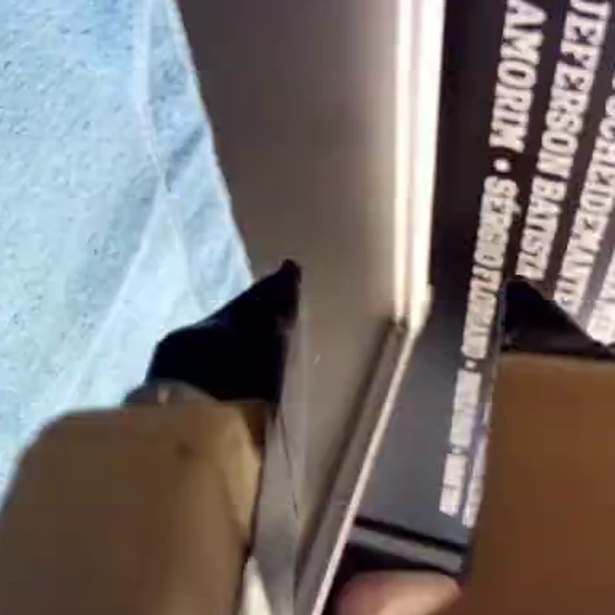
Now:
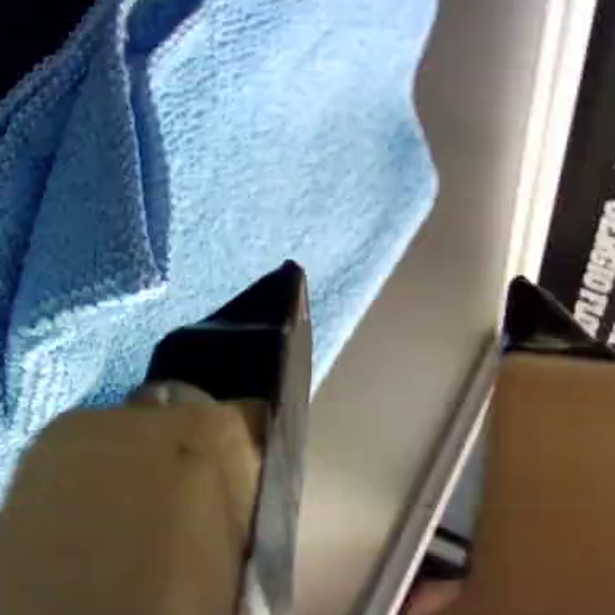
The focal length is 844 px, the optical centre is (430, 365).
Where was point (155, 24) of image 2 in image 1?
out of view
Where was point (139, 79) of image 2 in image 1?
out of view
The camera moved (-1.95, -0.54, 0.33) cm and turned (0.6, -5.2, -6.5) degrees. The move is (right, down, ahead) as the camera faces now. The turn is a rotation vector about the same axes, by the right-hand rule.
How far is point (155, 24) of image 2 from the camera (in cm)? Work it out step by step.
In image 1: out of view, so can't triangulate
Estimated depth ≈ 13.8 cm
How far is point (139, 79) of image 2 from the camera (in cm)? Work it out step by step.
In image 1: out of view, so can't triangulate
Estimated depth ≈ 12.8 cm
